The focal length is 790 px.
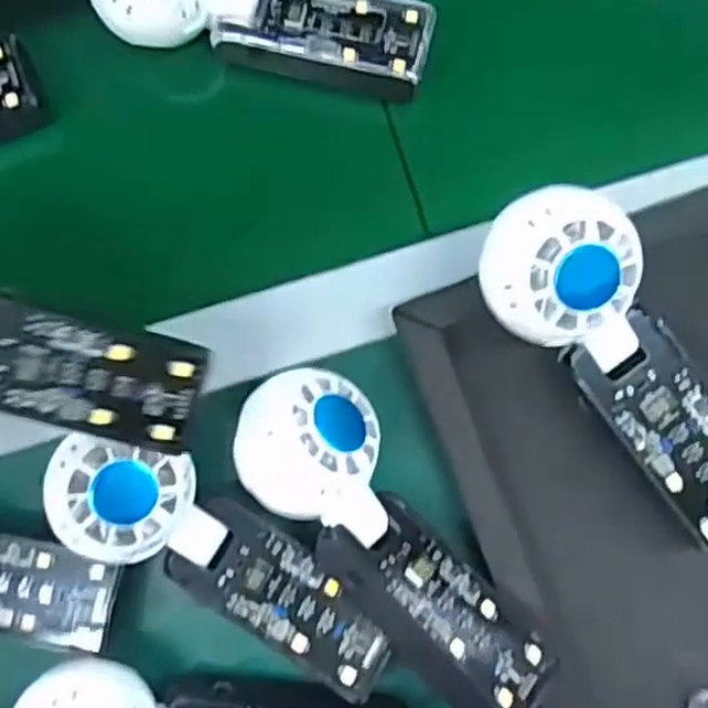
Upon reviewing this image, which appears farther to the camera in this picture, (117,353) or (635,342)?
(635,342)

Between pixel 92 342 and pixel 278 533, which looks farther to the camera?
pixel 278 533

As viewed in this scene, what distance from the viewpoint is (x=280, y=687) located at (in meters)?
0.35

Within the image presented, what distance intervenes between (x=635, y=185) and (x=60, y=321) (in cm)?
28.0

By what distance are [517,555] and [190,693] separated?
15.7 cm

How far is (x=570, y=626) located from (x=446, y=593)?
68 mm

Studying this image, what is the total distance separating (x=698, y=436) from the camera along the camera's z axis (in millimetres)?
344

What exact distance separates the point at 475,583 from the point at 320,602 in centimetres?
6.9

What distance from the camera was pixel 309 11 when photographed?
39.1 centimetres

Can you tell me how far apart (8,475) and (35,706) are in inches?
5.00

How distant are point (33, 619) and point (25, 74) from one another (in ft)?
0.86

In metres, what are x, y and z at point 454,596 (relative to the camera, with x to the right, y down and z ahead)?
(0.043, 0.103, 0.342)

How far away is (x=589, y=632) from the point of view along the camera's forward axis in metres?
0.37

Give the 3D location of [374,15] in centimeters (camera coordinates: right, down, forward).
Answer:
(1.0, -16.9, 38.9)

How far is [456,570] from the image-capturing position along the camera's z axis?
35.2 centimetres

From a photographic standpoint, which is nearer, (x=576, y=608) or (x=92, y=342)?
(x=92, y=342)

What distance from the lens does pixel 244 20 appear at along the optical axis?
388 mm

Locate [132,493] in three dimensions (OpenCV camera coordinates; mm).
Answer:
(-92, 58, 330)

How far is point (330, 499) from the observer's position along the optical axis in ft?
1.09

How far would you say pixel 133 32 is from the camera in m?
0.37

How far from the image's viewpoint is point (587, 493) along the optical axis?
377 mm
